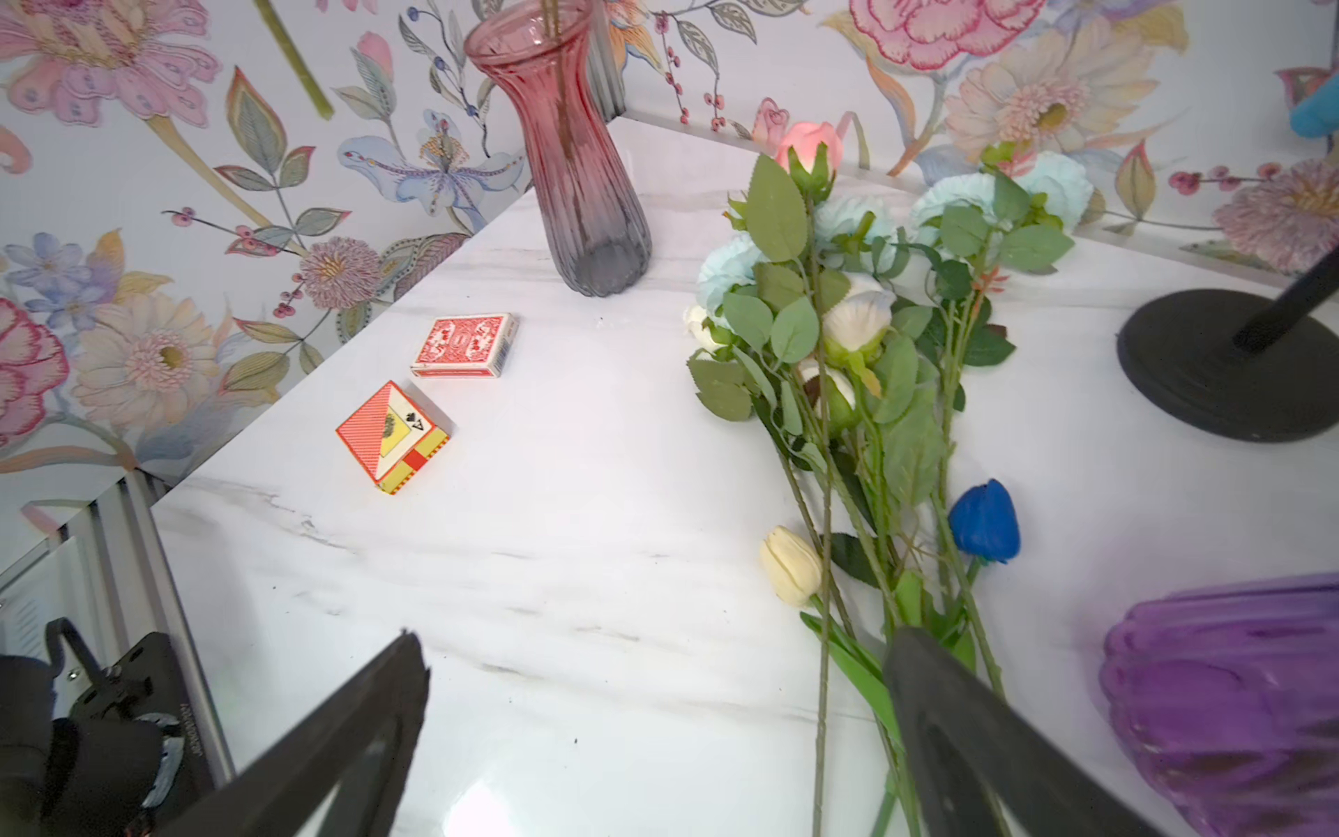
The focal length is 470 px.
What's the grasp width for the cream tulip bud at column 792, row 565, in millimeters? roughly 32 mm
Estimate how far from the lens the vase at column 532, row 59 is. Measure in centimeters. roughly 32.3 cm
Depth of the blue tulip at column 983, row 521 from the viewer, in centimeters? roughly 26.9 cm
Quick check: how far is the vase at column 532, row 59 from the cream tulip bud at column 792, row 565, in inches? roughly 14.0 in
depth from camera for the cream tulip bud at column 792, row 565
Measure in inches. roughly 11.1 in
